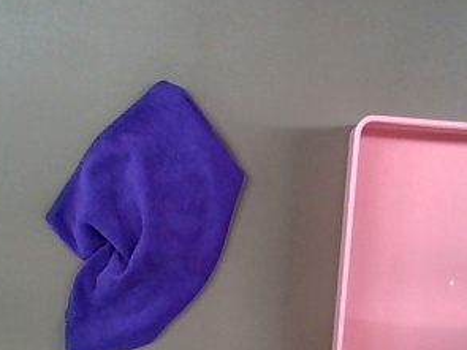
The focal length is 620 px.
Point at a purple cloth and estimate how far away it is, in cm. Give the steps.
Position in the image: (144, 208)
Edges: (64, 347), (206, 120)
Size in the image = √((206 - 64)² + (347 - 120)²) = 268 px
Physical size ≈ 26.3 cm
Depth = focal length × physical size / size in the image = 620 × 26.3 / 268 = 60.8 cm
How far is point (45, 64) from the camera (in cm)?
55.7
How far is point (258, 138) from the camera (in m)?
0.576
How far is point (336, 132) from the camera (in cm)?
57.5
